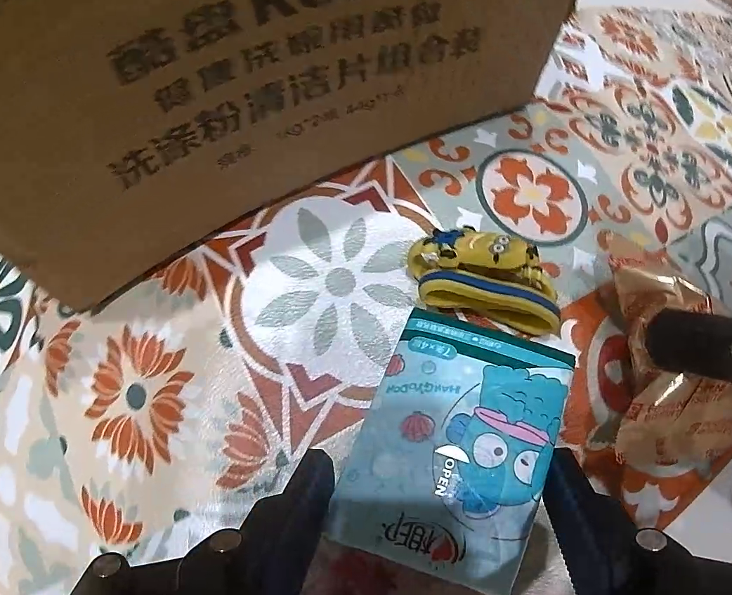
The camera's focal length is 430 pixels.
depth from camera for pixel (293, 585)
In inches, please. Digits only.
3.0

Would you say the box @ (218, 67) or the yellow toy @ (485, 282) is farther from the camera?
yellow toy

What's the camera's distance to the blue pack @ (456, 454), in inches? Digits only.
3.9

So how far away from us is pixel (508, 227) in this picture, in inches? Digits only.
6.6

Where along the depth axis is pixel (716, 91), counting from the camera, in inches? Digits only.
8.7

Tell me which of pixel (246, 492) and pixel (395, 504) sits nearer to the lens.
pixel (395, 504)

